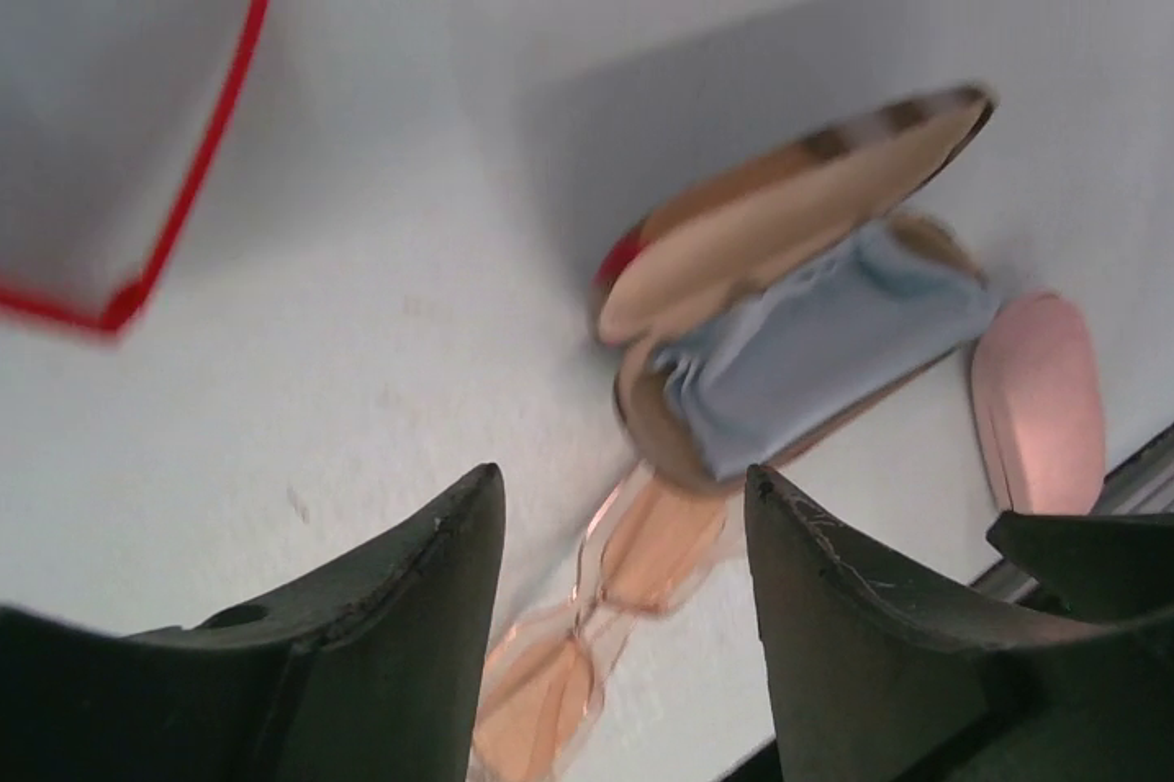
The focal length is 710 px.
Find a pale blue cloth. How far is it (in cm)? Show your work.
Position in the image: (870, 310)
Opposite edges: (788, 275), (860, 398)
Size in the image = sqrt((860 - 788)^2 + (398 - 275)^2) = 143 px
Real size: about 5.2 cm
Distance = focal length * real size / size in the image = 710 * 5.2 / 143 = 25.8 cm
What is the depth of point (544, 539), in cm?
24.9
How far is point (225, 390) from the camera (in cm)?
18.1
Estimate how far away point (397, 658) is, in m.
0.08
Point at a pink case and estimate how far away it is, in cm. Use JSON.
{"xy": [1034, 377], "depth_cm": 32.7}
